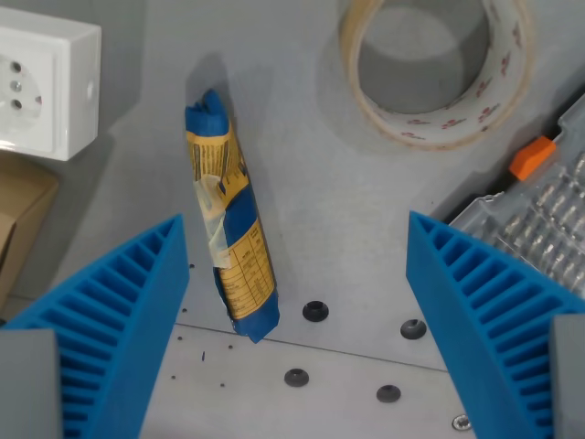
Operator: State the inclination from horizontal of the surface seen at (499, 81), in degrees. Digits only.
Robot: 89
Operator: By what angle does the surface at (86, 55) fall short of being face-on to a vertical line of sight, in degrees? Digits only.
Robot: 87
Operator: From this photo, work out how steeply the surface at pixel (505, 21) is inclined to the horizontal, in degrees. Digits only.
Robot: 90
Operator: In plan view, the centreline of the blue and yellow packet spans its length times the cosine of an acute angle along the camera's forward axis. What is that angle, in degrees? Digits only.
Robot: 11
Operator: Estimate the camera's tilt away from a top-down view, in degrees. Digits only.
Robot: 26
